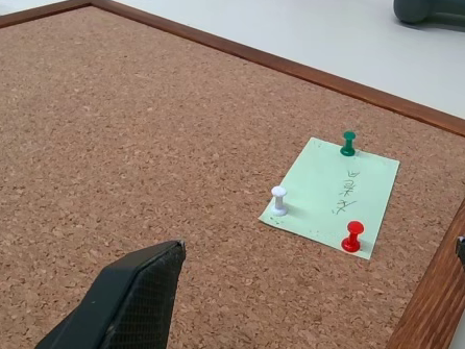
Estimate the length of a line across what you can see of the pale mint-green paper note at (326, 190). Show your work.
True size ≈ 5.0 cm
Opposite edges: (286, 176), (384, 211)
Apparent size = √((384 − 286)² + (211 − 176)²) = 104 px
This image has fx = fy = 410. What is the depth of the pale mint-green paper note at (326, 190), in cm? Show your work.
Depth = focal length × true size ÷ apparent size = 410 × 5.0 ÷ 104 = 19.7 cm
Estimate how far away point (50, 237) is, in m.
0.17
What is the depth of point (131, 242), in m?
0.17
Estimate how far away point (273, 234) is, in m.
0.17
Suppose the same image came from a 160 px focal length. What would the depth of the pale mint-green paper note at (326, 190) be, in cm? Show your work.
Depth = focal length × true size ÷ apparent size = 160 × 5.0 ÷ 104 = 7.7 cm
